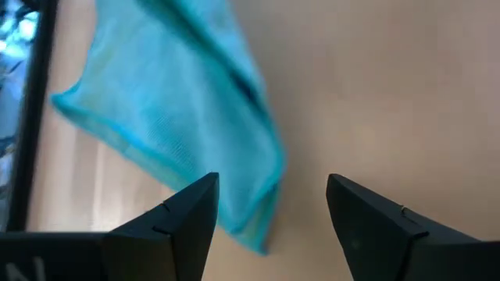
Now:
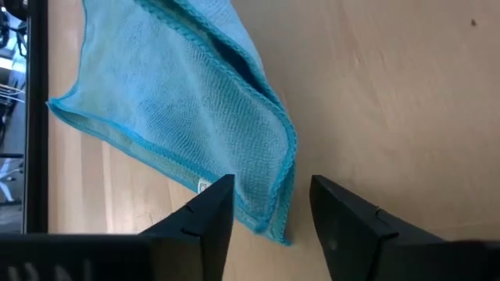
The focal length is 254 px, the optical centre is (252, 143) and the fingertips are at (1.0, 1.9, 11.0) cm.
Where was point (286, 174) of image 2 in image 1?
[271, 188]
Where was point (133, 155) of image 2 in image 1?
[128, 157]
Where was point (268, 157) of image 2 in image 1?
[256, 172]
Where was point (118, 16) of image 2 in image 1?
[130, 26]
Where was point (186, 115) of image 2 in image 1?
[185, 128]
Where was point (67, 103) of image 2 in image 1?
[68, 100]
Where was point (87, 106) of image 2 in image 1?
[89, 104]
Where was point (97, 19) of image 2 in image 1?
[108, 25]
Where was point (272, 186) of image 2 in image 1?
[257, 200]
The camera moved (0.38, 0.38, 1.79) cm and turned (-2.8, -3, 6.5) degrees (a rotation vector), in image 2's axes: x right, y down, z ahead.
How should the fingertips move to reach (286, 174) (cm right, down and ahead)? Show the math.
Same point in image 1: (271, 188)
Lens distortion: small
With the camera's turn undone = (271, 188) rotated by (2.8, 3, -6.5) degrees = (289, 172)
Shift in x = 289 − 286 = 3 px, too small to triangulate
Depth by eye ≈ 11.5 cm
Right of the camera = (x − centre x) × depth / focal length = (286 − 252) × 11.5 / 254 = 1.5 cm
Down from the camera = (y − centre y) × depth / focal length = (174 − 143) × 11.5 / 254 = 1.4 cm
From the fingertips = (right, down, depth) − fingertips = (1.5, 1.4, 11.5) − (1.0, 1.9, 11.0) = (0.5, -0.5, 0.5) cm
Would the fingertips close on that exact spot? maybe
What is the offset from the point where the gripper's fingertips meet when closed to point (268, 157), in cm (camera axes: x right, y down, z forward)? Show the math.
Same point in image 1: (256, 172)
Lens distortion: small
With the camera's turn undone = (256, 172) rotated by (2.8, 3, -6.5) degrees = (272, 158)
Shift in x = 272 − 268 = 4 px, too small to triangulate
Depth by eye ≈ 12.0 cm
Right of the camera = (x − centre x) × depth / focal length = (268 − 252) × 12.0 / 254 = 0.8 cm
Down from the camera = (y − centre y) × depth / focal length = (157 − 143) × 12.0 / 254 = 0.7 cm
From the fingertips = (right, down, depth) − fingertips = (0.8, 0.7, 12.0) − (1.0, 1.9, 11.0) = (-0.2, -1.2, 1.0) cm
Would the fingertips close on that exact spot? maybe
